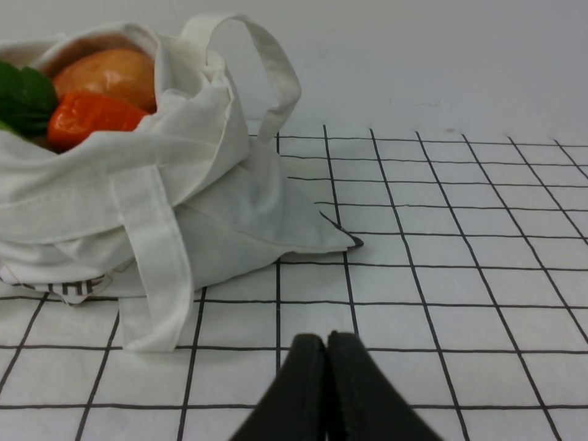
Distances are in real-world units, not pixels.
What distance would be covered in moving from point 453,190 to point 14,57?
1.179 ft

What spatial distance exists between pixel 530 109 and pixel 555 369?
0.325 meters

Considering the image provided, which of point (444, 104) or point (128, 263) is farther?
point (444, 104)

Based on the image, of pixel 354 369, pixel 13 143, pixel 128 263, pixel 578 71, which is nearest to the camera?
pixel 354 369

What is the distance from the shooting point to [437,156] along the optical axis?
0.551 m

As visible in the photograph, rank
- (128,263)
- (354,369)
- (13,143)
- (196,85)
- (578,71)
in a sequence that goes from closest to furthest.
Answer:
(354,369)
(13,143)
(128,263)
(196,85)
(578,71)

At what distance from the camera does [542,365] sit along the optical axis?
338 millimetres

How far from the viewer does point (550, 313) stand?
0.375m

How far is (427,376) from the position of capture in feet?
1.073

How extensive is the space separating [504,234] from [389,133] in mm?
185

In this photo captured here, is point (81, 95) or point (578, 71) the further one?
point (578, 71)

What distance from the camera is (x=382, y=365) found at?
33.1 centimetres

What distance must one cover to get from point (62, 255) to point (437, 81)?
1.320 ft

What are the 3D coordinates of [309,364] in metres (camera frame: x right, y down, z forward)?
(0.003, 0.026, 0.099)

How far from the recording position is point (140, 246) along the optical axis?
292 mm

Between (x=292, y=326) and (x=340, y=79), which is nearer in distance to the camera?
(x=292, y=326)

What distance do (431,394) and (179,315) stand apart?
0.493ft

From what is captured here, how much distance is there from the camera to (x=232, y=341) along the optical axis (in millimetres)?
341

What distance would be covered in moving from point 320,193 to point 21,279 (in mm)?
253

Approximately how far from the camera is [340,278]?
39.4 centimetres

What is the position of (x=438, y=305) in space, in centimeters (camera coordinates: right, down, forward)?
(9.9, 5.9, 37.8)

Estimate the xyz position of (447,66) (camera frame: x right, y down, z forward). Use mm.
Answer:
(151, -152, 547)

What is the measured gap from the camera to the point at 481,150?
0.565 metres
